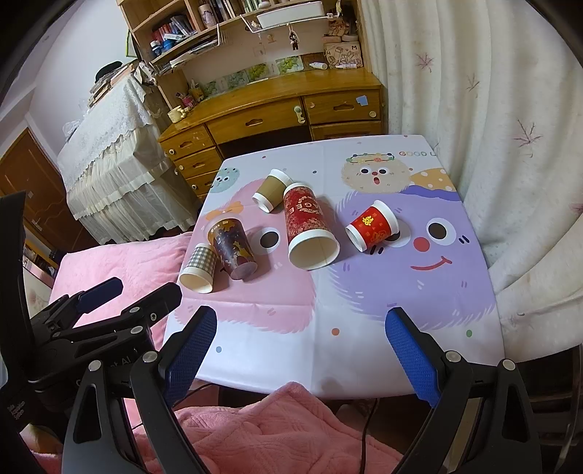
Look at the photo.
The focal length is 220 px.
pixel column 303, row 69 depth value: 1095 millimetres.
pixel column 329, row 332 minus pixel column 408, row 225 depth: -71 millimetres.
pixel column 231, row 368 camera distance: 355 millimetres.
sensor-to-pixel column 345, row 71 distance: 922 millimetres.
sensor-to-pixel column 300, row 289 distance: 409 millimetres.
